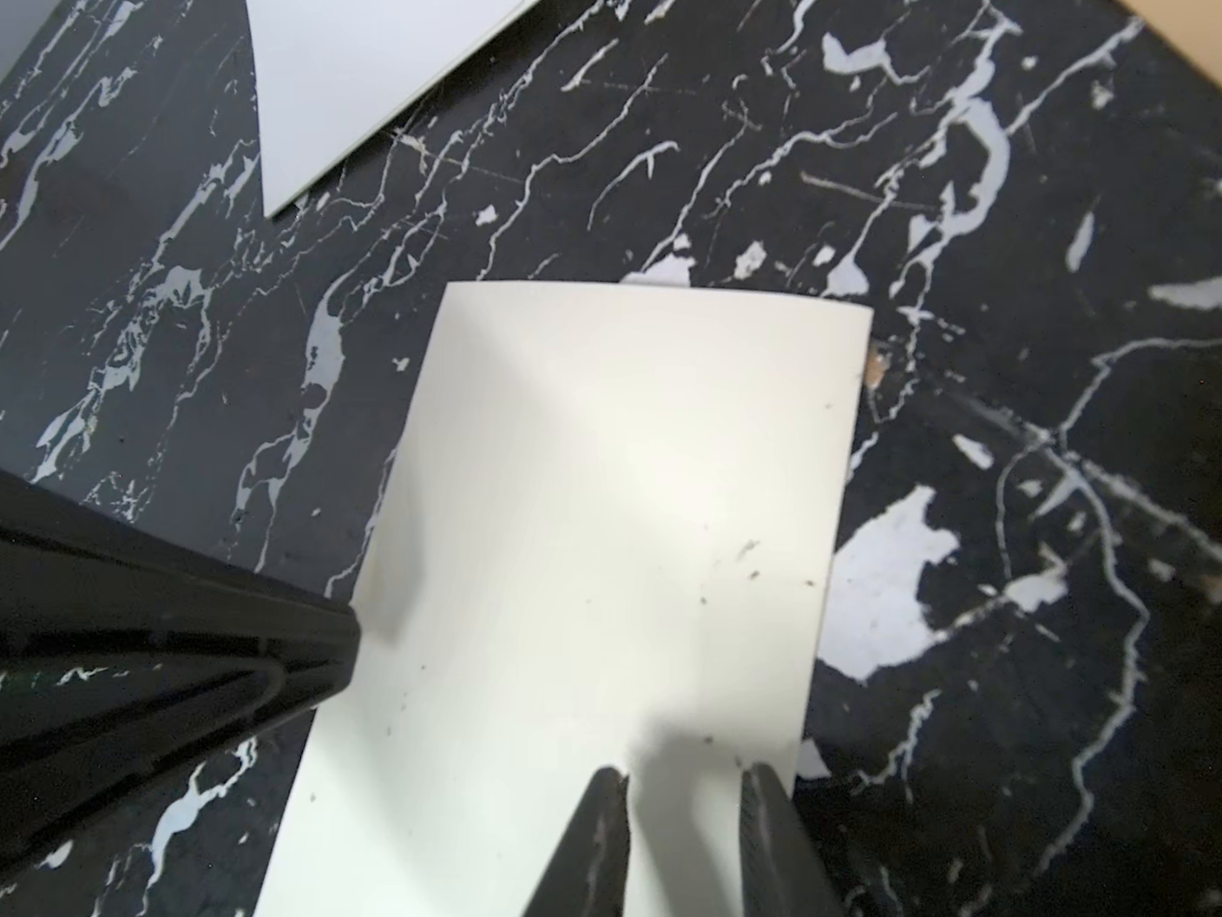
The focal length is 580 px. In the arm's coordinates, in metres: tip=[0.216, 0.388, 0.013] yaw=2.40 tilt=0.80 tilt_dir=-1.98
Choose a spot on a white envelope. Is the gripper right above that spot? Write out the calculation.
White envelope: at (592, 595)
Spot straight below the gripper: (696, 790)
Gap right in the image ≈ -0.021 m
Gap up in the image ≈ 0.031 m
Image right, in the arm's axes = (cos(yaw), sin(yaw)) = (cos(2.40), sin(2.40)) = (-0.737, 0.675)
Image up, in the arm's axes = (-sin(yaw), cos(yaw)) = (-0.675, -0.737)
Move = gap right × image right + gap up × image up = -0.021 × (-0.737, 0.675) + 0.031 × (-0.675, -0.737) = (-0.005, -0.037) m
Target = tip + move = (0.216, 0.388) + (-0.005, -0.037) = (0.211, 0.351) m
Distance to move = √((-0.005)² + (-0.037)²) = 0.037 m
Lined up (within 0.02 m)? 0.037 ≥ 0.02, so no
